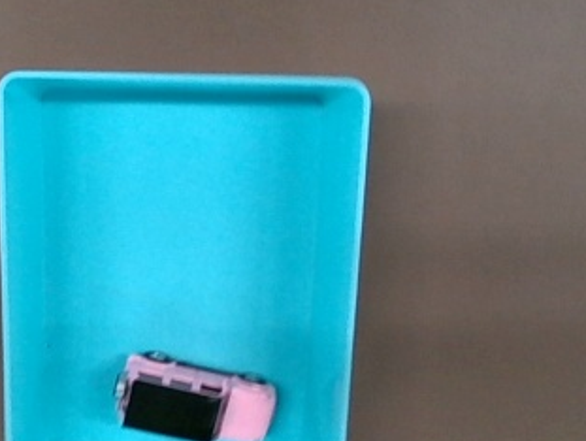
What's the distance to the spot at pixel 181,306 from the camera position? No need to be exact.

From where the picture was taken, the spot at pixel 181,306 is about 58 cm away.

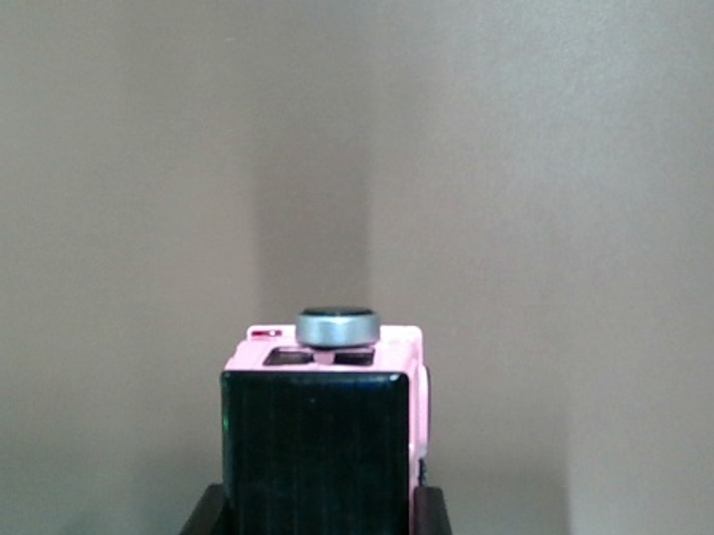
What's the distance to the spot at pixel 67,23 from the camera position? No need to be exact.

From where the picture was taken, the spot at pixel 67,23 is about 31 cm away.

